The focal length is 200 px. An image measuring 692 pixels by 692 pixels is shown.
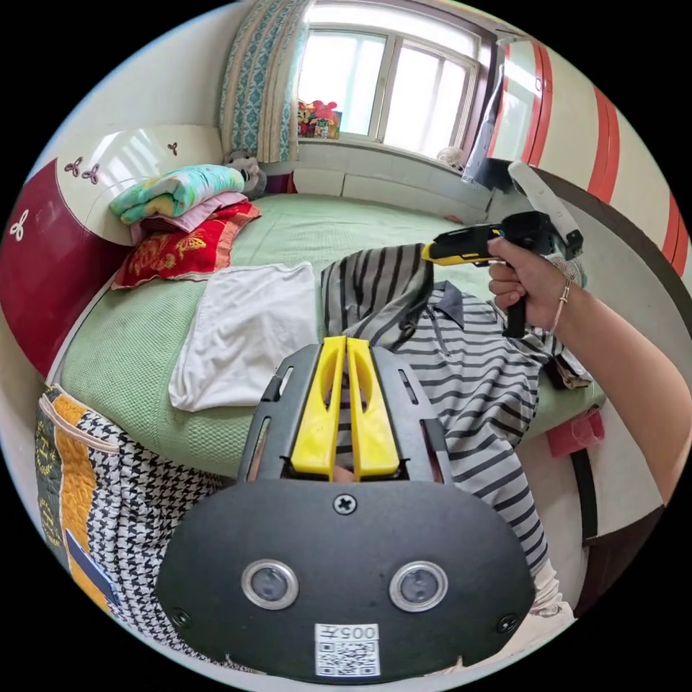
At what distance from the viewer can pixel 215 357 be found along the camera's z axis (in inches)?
14.11

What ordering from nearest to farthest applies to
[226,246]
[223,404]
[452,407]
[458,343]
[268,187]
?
[223,404], [452,407], [458,343], [226,246], [268,187]

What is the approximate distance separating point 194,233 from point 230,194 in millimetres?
388

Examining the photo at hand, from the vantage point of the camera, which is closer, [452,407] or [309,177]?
[452,407]

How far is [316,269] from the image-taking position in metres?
0.617

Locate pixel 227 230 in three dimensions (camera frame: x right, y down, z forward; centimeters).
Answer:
(-50.6, -49.9, 67.0)

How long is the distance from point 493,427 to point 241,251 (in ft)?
3.226

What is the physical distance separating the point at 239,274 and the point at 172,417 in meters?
0.414

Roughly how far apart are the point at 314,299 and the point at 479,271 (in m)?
0.869

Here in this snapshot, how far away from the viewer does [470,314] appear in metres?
0.590

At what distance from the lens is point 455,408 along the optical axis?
1.247 feet

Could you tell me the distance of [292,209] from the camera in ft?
3.700

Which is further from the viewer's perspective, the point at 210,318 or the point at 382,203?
the point at 382,203

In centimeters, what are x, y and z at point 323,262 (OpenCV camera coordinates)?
(-8.6, -29.8, 65.3)

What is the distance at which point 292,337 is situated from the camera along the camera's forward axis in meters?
0.419

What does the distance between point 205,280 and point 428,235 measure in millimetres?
1260

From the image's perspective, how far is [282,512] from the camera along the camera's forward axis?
4.5 centimetres

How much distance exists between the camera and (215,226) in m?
0.628

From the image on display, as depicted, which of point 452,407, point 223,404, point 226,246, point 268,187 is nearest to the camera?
point 223,404

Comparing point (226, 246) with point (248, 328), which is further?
point (226, 246)

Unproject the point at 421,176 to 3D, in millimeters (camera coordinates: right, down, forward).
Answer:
(685, -1631, 1413)

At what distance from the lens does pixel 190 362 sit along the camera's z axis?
330 millimetres

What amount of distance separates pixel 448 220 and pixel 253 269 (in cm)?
200.0
